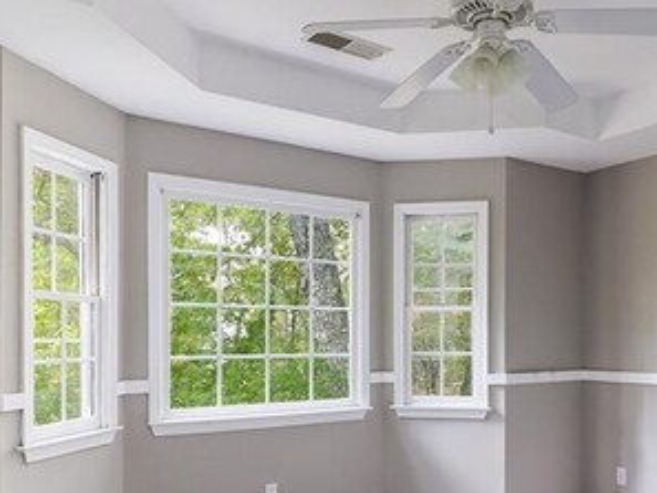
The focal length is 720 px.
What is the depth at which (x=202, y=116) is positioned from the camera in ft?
12.9

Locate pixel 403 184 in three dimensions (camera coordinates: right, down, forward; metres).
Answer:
(0.50, -0.39, 4.72)

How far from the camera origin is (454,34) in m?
3.30

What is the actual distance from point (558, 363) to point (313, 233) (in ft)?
6.04

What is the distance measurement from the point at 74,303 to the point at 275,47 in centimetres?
156

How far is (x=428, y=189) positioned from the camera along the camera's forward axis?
184 inches

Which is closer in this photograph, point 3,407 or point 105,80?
point 3,407

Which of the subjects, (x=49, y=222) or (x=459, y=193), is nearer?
(x=49, y=222)

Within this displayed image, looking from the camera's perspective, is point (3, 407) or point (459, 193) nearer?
point (3, 407)

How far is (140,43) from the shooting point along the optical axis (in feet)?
9.85

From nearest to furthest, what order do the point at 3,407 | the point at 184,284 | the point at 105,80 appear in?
the point at 3,407
the point at 105,80
the point at 184,284

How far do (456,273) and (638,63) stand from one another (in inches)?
66.5

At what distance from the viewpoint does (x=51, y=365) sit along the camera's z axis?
3.43 meters

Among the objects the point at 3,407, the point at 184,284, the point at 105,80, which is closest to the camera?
the point at 3,407

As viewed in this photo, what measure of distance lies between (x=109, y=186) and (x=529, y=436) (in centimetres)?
289

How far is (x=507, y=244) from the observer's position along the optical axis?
14.9 ft

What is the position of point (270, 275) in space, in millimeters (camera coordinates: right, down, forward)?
(-328, 182, 4378)

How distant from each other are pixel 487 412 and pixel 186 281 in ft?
6.50

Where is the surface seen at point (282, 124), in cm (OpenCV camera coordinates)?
(-23, -63, 402)

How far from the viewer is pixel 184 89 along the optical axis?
3.52 m

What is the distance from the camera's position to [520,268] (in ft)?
15.0

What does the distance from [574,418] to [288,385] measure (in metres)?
1.96

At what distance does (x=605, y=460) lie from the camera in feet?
15.0
